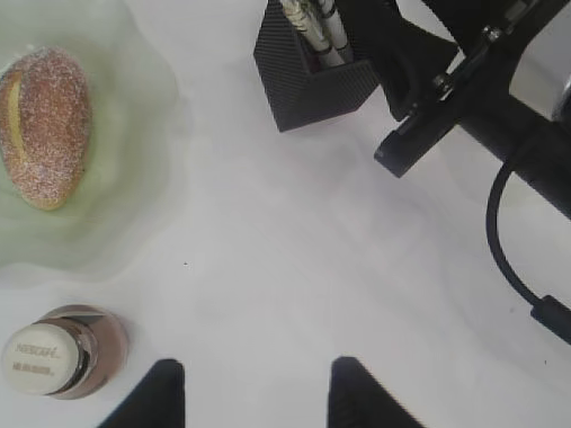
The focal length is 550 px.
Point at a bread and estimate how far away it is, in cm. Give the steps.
Position in the image: (42, 109)
Edges: (33, 53), (55, 207)
Apparent span = sqrt((55 - 33)^2 + (207 - 53)^2) = 156 px
Actual span ≈ 10.7 cm
Distance from the camera = focal length * actual span / apparent span = 550 * 10.7 / 156 = 37.7 cm
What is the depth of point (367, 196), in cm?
46.0
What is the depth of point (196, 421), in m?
0.418
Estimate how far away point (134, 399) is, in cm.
9.8
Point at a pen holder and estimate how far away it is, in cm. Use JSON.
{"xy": [305, 95], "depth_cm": 38.2}
